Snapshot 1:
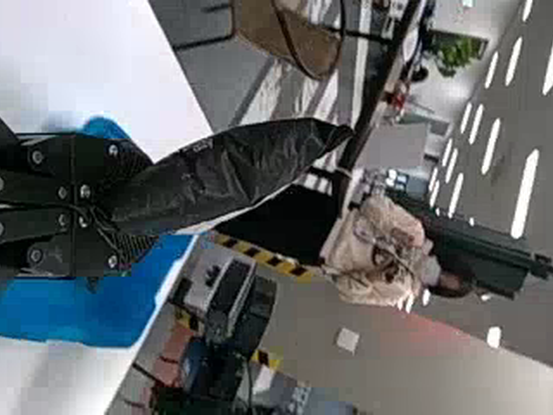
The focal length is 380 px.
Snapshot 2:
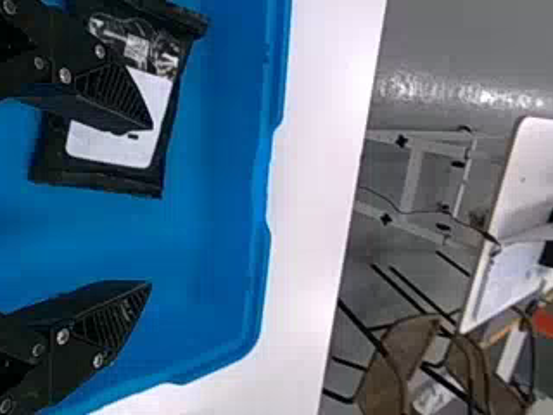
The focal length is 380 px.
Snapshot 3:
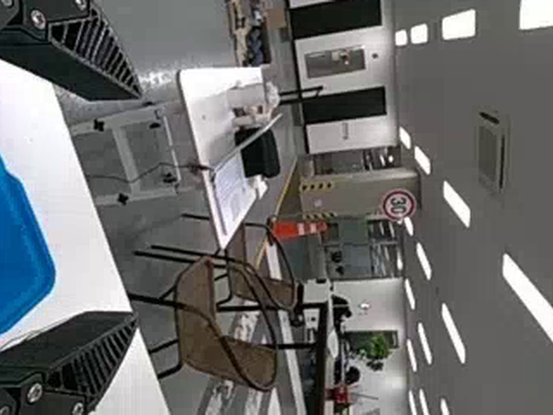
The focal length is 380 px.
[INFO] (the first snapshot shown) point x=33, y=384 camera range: 0.54 m
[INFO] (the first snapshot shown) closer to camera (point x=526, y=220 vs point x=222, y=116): point x=222, y=116
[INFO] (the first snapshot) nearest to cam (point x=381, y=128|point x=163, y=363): point x=381, y=128
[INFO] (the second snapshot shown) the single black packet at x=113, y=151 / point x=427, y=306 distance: 2.54 m
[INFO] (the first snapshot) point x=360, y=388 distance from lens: 2.36 m
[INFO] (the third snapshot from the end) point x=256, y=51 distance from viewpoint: 2.53 m
